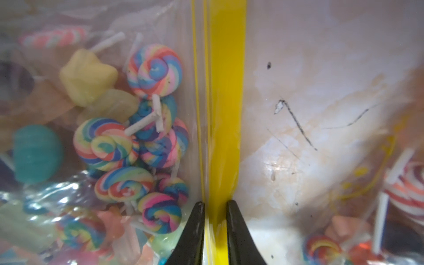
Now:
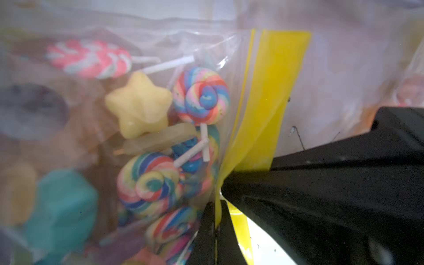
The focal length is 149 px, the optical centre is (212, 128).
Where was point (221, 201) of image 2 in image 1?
moved
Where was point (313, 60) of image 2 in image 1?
[301, 9]
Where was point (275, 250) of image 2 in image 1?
[273, 256]
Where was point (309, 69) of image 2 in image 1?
[295, 23]
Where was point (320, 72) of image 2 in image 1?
[317, 24]
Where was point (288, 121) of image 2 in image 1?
[273, 94]
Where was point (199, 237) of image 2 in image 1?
on the gripper
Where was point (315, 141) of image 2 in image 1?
[320, 121]
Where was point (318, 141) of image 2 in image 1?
[326, 122]
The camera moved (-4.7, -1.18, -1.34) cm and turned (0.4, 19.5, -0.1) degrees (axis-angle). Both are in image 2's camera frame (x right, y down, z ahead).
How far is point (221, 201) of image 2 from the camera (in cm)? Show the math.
In image 1: it moved, so can't triangulate
Depth by eye: about 9.0 cm
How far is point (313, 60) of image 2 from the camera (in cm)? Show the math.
In image 1: (301, 9)
Lens distortion: small, but non-square pixels can throw off triangulation
Depth by eye: about 9.2 cm
